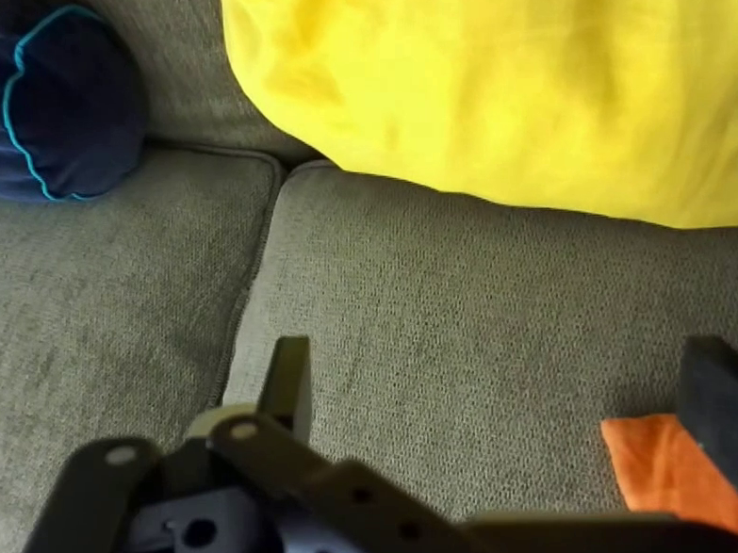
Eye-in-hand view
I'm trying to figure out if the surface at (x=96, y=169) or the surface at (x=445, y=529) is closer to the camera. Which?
the surface at (x=445, y=529)
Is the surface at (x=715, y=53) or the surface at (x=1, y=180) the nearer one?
the surface at (x=715, y=53)
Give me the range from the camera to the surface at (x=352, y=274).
19.9 in
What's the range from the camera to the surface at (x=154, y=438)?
22.2 in
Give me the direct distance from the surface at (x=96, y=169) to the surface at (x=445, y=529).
23.0 in
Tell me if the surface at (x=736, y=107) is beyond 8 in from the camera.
yes
